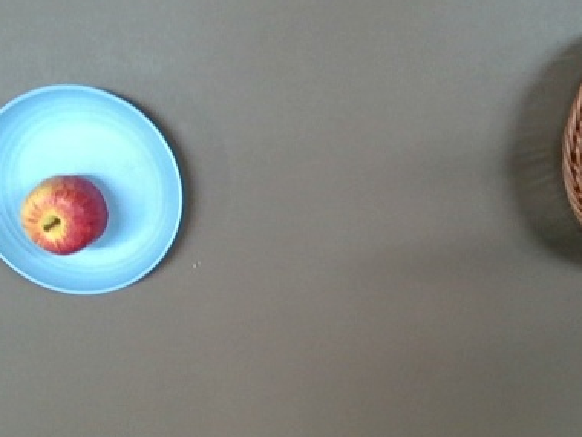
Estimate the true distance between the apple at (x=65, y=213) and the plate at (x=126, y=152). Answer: 8.9cm
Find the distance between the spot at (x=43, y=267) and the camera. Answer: Roughly 60.3cm.
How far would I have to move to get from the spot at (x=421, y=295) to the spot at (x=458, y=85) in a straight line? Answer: Approximately 21.8cm.
